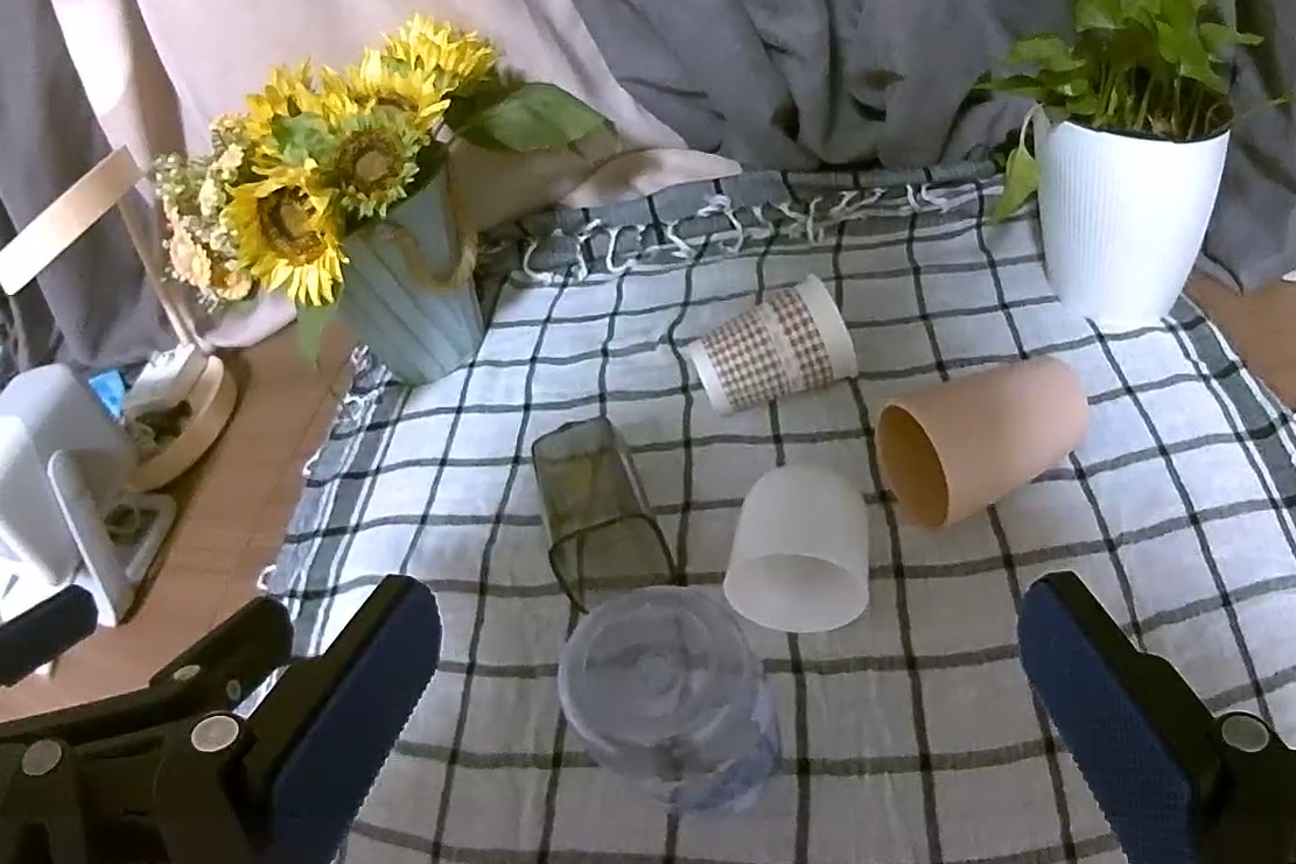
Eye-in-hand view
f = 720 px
What's the depth of the tan cup @ (x=981, y=440) in this frame?
34.2 cm or so.
What's the depth of the frosted white cup @ (x=800, y=550) in this frame?
31.1 cm or so.
What's the depth of the white pot @ (x=1127, y=206) in this frame?
39.4 cm or so.
What's the depth of the ribbed blue pot @ (x=414, y=307) in this frame?
51.6 cm or so.
What's the depth of the checked cloth in this frame?
24.6 cm or so.
What's the depth of the smoky grey square tumbler in this frame?
34.5 cm or so.
What's the grasp width for the frosted white cup @ (x=800, y=550)?
That'd be about 6.4 cm.
